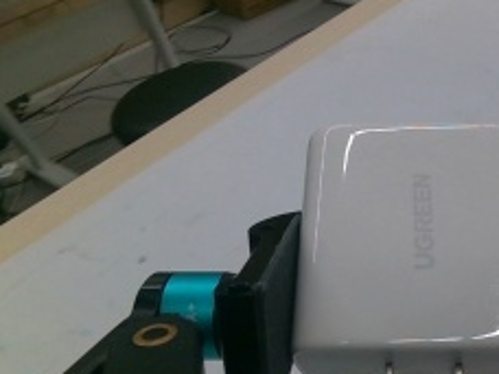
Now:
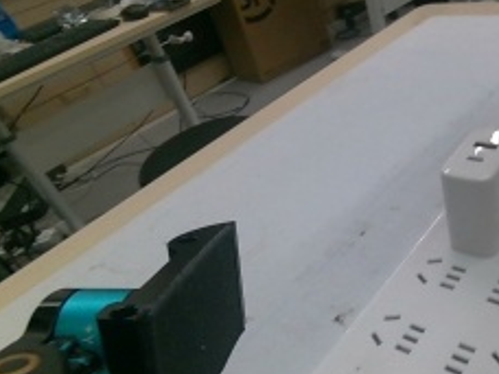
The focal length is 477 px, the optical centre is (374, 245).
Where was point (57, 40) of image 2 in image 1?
out of view
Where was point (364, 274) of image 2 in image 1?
hidden
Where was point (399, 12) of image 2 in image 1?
out of view
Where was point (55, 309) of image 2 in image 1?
on the gripper
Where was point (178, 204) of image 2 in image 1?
[157, 181]
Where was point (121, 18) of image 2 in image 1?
out of view
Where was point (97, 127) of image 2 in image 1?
[64, 57]
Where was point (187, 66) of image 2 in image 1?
out of view
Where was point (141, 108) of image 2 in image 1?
[113, 39]
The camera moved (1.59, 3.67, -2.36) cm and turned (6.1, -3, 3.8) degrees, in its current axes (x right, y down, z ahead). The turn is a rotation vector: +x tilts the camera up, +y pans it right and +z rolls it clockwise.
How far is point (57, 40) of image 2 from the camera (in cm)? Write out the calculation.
Match in image 1: out of view, so can't triangulate
Estimated depth ≈ 123.7 cm
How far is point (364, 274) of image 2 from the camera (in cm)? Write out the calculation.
Match in image 1: hidden, so can't triangulate
Estimated depth ≈ 29.9 cm
